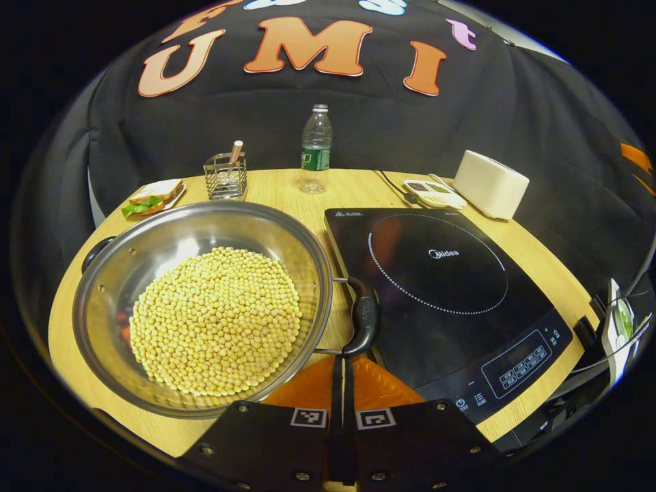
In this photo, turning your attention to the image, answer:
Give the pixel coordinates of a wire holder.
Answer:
(225, 176)

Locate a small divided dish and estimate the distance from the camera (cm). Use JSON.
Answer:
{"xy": [434, 193], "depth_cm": 49.0}

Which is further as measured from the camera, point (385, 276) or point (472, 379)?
point (385, 276)

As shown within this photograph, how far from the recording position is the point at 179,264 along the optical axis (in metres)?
0.23

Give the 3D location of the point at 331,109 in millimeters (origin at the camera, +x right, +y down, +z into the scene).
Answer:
(3, -493, 571)

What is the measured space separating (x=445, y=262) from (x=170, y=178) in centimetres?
86.5

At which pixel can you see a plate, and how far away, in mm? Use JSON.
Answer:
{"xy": [175, 199], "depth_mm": 398}

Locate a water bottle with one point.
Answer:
(314, 150)

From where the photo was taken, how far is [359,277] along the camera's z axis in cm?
20.4

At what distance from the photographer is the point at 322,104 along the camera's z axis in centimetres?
55.3

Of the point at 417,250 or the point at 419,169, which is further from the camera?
the point at 419,169

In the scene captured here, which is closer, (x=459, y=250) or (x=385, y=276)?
(x=385, y=276)

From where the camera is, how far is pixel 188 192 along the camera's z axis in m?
0.46

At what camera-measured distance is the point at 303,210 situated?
0.40 meters

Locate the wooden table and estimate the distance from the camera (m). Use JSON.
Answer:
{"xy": [283, 195], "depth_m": 0.454}

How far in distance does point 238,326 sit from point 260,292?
0.165ft

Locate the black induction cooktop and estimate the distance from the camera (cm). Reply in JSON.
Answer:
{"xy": [441, 294], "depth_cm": 18.8}

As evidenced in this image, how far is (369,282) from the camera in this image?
0.20 metres

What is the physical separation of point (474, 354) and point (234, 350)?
208 mm

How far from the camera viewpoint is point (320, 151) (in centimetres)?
41.1

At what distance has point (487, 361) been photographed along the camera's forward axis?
0.403 ft

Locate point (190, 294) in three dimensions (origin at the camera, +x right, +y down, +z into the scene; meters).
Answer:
(-0.154, 0.060, 0.203)

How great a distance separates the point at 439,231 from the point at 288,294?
0.22m
